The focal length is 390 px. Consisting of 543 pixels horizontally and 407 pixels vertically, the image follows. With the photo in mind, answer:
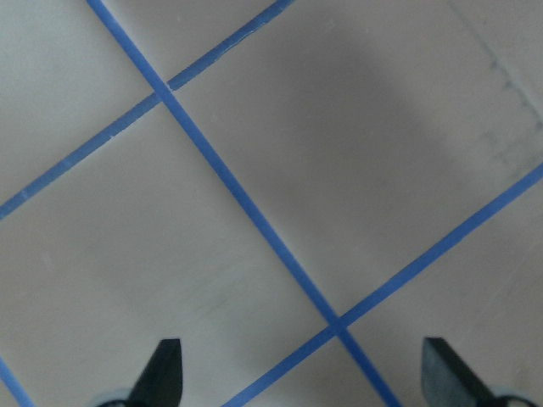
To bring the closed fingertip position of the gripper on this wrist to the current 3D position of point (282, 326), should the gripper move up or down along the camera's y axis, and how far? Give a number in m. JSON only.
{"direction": "down", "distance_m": 0.043}

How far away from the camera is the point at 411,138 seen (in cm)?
32.6

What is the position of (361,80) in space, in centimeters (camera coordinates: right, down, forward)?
(7.2, -10.2, 32.6)

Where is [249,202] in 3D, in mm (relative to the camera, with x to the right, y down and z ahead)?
(-21, -1, 324)

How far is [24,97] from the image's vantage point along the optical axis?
324mm

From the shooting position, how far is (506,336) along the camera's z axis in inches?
12.68

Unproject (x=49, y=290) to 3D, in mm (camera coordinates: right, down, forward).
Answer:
(-185, 72, 321)

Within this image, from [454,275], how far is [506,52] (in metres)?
0.19

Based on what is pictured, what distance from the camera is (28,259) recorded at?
1.055 feet

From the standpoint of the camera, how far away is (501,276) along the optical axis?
323 mm

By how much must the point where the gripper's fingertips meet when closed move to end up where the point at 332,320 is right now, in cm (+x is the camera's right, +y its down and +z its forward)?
(3.5, 3.7, 16.1)

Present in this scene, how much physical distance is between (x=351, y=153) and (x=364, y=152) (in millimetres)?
11

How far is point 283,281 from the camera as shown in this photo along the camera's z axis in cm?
32.2

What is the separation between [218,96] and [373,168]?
142 mm

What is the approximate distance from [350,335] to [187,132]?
0.21m

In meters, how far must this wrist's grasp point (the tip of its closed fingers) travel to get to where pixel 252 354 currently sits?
0.18

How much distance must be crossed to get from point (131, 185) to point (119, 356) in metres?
0.14

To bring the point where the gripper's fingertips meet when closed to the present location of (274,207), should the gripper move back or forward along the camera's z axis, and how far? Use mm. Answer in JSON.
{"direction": "forward", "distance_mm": 163}

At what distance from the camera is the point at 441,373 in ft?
0.42

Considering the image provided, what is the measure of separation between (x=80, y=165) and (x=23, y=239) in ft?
0.25

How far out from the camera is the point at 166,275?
32.2cm

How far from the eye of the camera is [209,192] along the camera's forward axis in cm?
32.4
